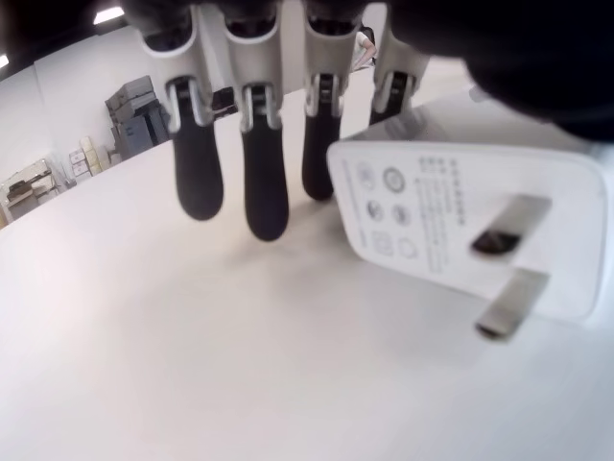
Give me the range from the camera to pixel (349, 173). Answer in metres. Approx. 0.099 metres
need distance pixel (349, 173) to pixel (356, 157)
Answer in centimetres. Approx. 0.6 centimetres
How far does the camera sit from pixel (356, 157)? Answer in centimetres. Approx. 9.4 centimetres
